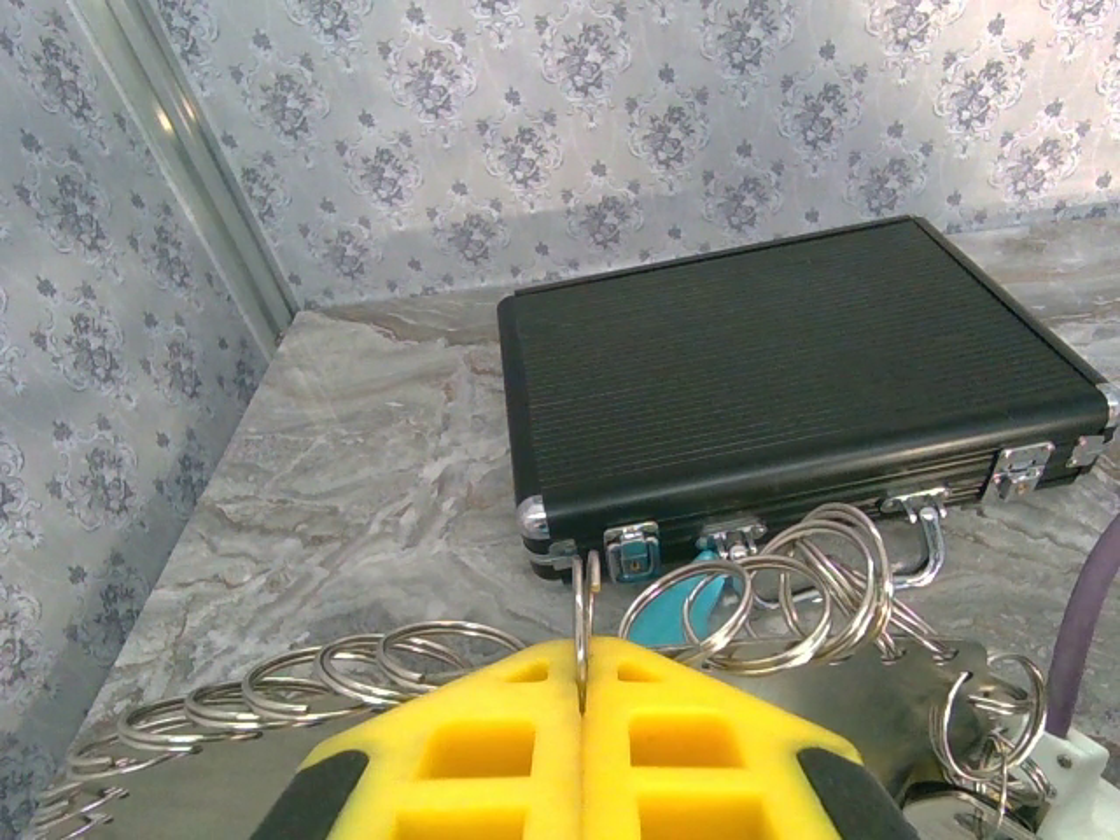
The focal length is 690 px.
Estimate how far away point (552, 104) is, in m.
0.523
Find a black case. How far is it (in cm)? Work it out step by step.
Pixel: (772, 380)
Edges: (511, 440), (1056, 337)
Apparent span = sqrt((1056 - 511)^2 + (440 - 337)^2) = 555 px
Actual span: about 29.3 cm
Depth = focal length * actual span / apparent span = 690 * 29.3 / 555 = 36.4 cm
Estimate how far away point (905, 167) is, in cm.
55.0
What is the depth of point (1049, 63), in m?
0.496
